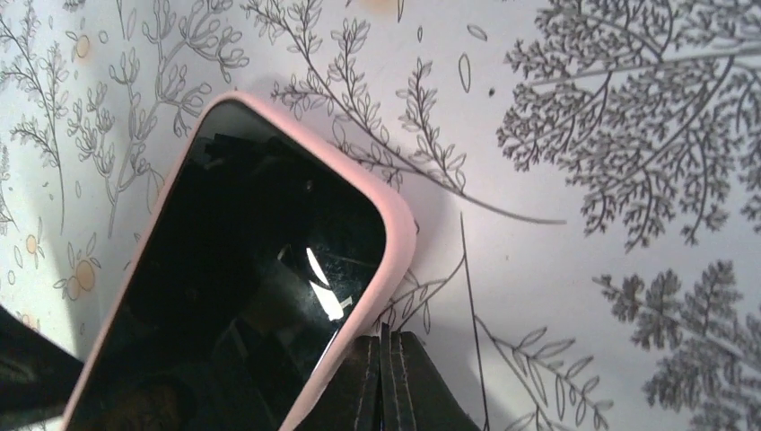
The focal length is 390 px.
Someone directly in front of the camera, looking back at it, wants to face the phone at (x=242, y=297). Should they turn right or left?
right
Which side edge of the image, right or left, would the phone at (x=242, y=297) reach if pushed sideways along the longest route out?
right
